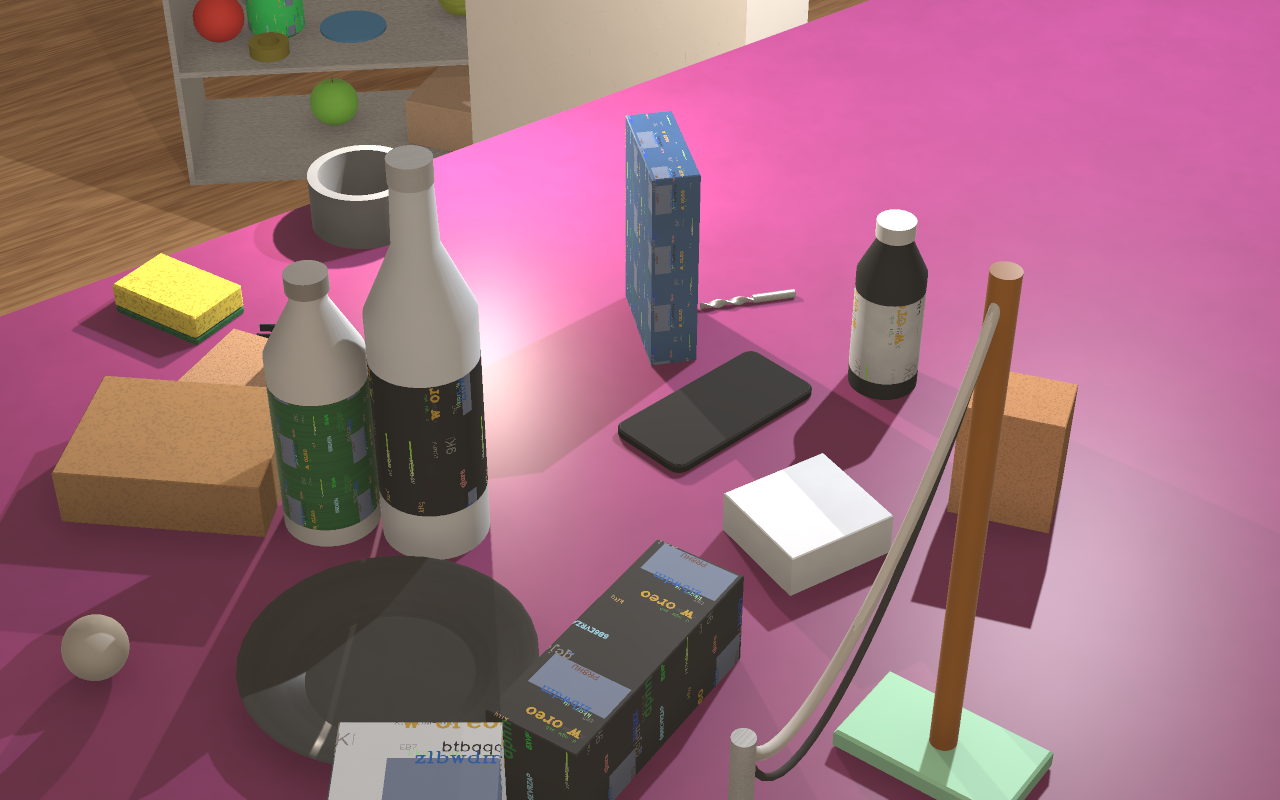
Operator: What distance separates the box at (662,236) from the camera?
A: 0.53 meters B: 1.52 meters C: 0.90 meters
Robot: B
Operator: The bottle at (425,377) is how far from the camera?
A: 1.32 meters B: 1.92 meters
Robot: A
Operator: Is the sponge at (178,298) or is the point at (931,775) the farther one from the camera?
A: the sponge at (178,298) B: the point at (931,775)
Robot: A
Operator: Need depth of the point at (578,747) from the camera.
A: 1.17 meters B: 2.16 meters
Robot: A
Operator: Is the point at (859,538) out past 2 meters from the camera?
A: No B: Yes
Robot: A
